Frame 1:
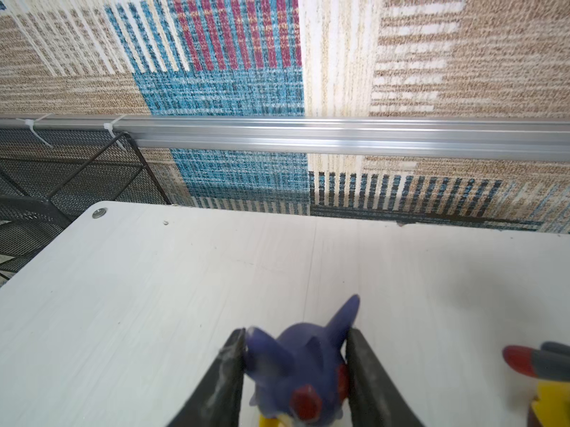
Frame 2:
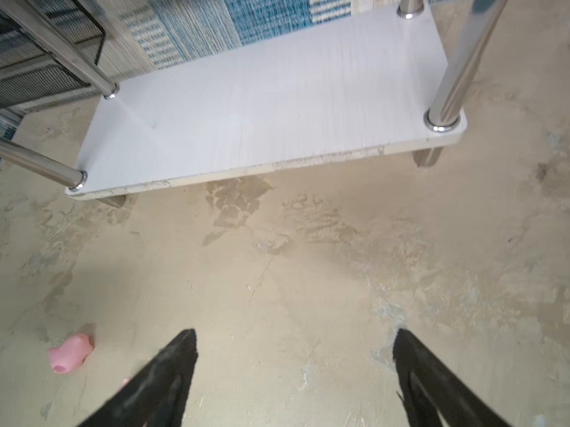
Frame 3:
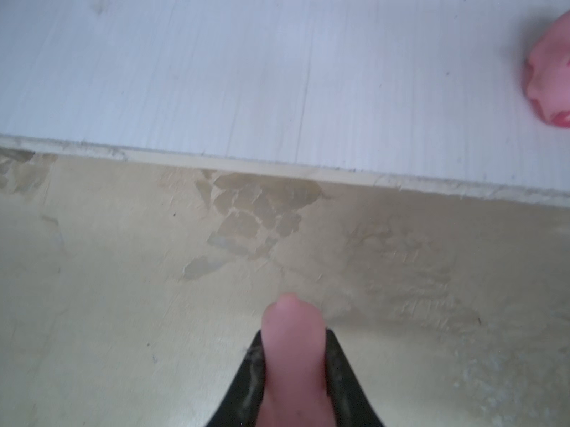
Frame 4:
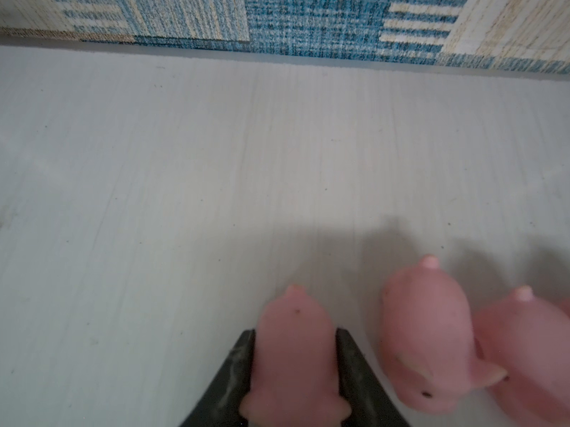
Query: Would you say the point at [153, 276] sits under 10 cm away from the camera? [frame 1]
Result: no
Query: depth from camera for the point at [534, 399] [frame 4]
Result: 7.8 cm or so.
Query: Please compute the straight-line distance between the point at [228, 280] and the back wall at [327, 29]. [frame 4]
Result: I get 26.0 cm.
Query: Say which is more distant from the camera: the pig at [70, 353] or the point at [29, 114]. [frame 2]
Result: The farther one is the point at [29, 114].
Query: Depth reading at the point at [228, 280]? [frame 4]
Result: I'd estimate 11.1 cm.
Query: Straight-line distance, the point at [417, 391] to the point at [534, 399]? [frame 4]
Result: Somewhere around 3.8 cm.
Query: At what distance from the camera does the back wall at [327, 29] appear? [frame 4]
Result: Somewhere near 24.8 cm.
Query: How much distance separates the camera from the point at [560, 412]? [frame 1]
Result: It's about 9.2 cm away.
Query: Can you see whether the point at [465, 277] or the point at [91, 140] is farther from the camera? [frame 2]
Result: The point at [91, 140].
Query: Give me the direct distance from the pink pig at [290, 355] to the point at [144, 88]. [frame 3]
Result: My estimate is 14.8 cm.
